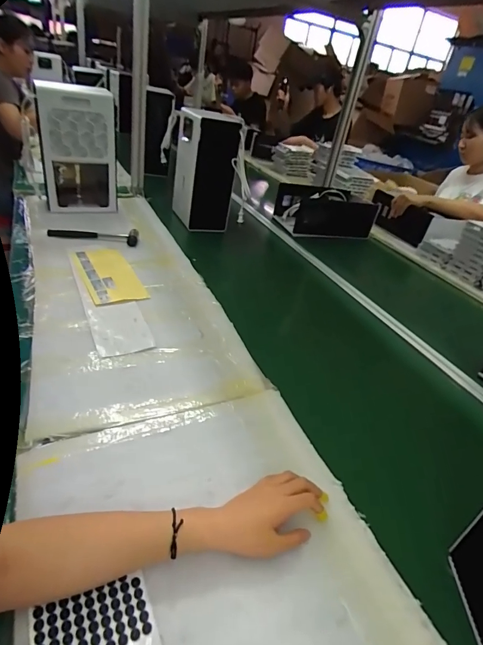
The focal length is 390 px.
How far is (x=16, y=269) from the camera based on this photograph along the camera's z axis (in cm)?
92.0

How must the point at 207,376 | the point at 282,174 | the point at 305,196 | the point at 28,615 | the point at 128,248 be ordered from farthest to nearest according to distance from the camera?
the point at 282,174, the point at 305,196, the point at 128,248, the point at 207,376, the point at 28,615

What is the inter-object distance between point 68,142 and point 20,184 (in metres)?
0.391

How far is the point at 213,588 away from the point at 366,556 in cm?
18.9

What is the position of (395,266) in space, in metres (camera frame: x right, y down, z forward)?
(0.565, -0.207, 1.427)

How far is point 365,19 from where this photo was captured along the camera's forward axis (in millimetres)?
1472

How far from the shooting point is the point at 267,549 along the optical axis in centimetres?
44.1

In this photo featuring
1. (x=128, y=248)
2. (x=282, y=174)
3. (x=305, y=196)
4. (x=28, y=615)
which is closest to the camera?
(x=28, y=615)

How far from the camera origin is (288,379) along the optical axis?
3.129 ft

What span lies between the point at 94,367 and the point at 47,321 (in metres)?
0.176

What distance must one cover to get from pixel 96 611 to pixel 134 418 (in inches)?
10.11

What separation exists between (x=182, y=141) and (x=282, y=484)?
1141 millimetres

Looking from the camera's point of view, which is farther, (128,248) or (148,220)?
(148,220)

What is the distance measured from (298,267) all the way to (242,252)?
200 mm

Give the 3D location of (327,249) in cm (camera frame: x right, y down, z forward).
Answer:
(32.8, -27.6, 147.4)

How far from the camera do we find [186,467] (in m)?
0.537

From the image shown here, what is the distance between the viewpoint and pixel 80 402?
2.007ft

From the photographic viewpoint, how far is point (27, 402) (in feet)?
1.924

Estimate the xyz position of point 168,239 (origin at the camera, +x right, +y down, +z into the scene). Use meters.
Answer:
(-0.220, -0.249, 1.166)

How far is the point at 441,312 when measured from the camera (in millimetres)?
1267

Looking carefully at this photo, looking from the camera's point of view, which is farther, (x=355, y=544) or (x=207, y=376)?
(x=207, y=376)

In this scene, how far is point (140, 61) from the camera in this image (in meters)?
1.714

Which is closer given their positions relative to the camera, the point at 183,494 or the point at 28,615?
the point at 28,615
